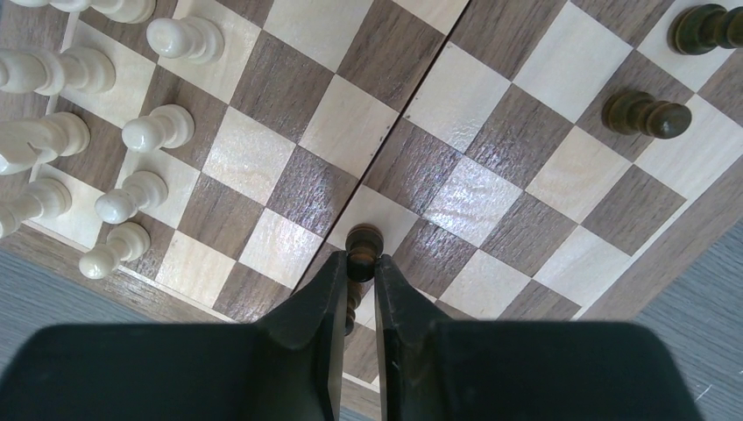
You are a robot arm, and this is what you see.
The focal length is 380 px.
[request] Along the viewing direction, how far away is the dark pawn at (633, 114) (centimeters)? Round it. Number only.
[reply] 13
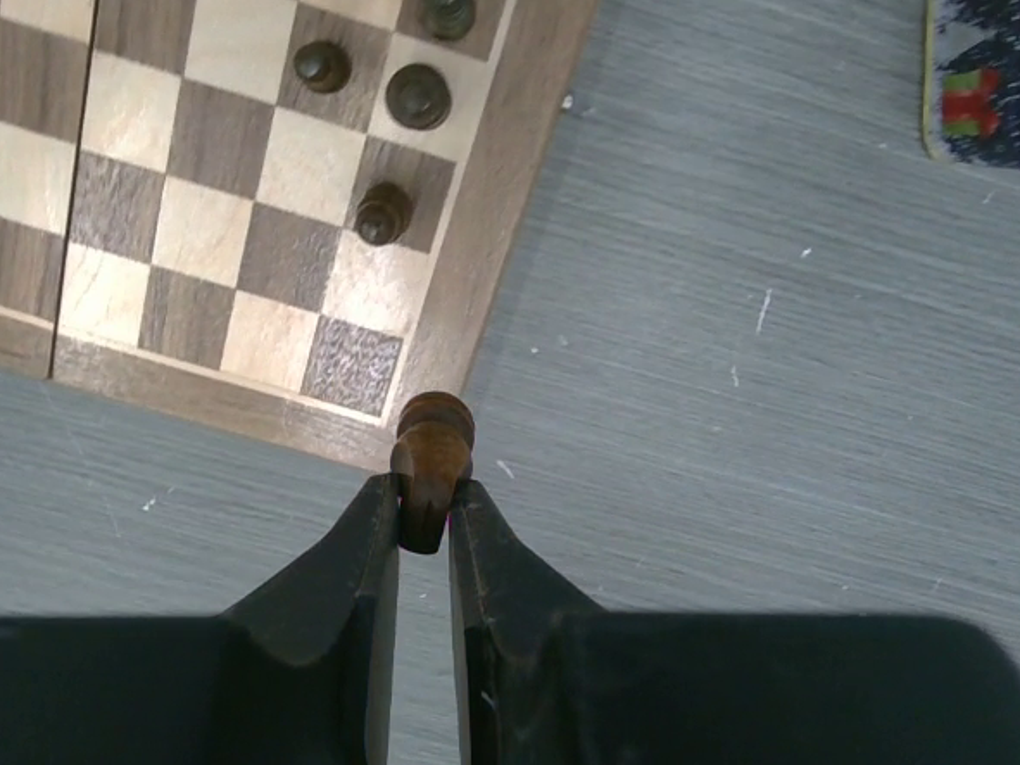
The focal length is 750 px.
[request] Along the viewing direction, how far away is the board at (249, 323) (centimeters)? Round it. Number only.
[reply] 26
